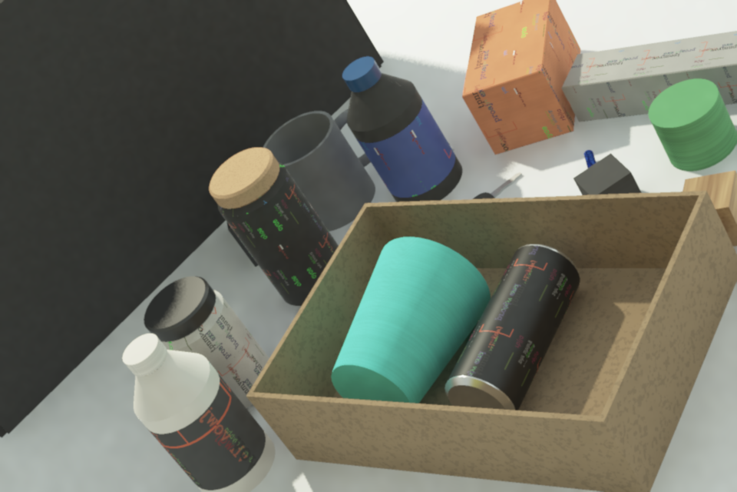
The real-world distance between the jar at (206, 332) and the can at (514, 330) is approximately 0.25 m.
Along the camera's viewing axis, the can at (514, 330) is 1.06 m out.
The estimated depth of the cylinder at (693, 124) from the camera is 1.14 m.
